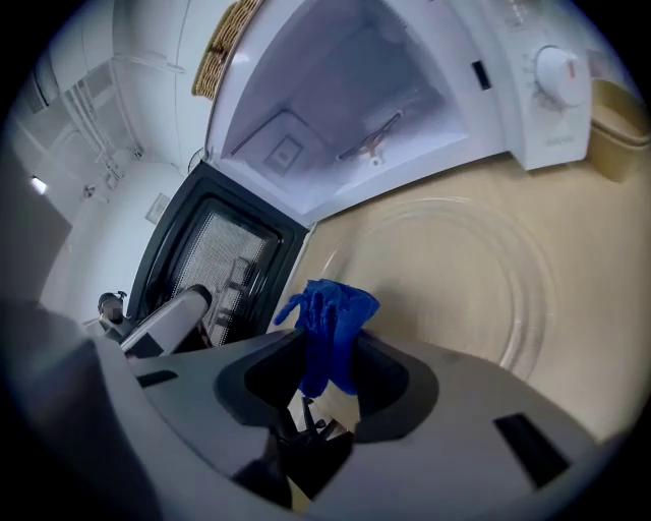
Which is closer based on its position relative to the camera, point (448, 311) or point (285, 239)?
point (448, 311)

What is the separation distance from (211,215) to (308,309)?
237 mm

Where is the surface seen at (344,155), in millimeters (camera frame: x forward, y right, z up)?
(310, 35, 228)

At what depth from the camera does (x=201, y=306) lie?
0.333ft

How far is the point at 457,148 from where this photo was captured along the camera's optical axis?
10.8 centimetres

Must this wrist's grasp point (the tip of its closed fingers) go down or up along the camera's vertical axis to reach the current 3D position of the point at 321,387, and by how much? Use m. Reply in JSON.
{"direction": "down", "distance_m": 0.038}

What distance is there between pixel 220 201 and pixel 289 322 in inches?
9.11

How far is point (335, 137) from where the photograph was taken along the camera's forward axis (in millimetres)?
365

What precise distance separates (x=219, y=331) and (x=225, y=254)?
13.4 cm

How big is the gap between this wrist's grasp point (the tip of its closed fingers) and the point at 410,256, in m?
0.113

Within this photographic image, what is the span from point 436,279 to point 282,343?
13.1 centimetres

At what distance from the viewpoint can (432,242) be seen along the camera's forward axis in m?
0.136

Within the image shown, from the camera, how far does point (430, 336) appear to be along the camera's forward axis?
0.102 metres

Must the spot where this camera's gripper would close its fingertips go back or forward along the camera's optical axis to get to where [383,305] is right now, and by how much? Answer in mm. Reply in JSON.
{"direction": "forward", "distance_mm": 39}

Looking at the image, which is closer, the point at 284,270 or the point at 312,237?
the point at 284,270

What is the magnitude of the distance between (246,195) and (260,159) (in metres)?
0.098

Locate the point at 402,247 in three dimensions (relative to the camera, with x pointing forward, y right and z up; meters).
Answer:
(0.160, 0.081, 0.010)

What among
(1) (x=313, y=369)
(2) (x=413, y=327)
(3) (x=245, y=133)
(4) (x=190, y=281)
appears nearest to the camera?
(1) (x=313, y=369)

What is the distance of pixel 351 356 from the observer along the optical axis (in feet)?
0.284

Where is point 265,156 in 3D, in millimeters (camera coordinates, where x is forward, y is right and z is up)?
(278, -132, 211)

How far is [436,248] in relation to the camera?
5.13 inches

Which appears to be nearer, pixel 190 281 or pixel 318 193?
pixel 190 281

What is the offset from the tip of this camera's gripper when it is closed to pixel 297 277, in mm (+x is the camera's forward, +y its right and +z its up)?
(185, -53, 13)

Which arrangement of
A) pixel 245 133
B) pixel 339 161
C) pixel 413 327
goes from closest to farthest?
pixel 413 327
pixel 245 133
pixel 339 161

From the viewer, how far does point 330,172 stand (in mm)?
319

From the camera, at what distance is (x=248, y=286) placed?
0.253m

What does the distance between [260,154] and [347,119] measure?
24.4 centimetres
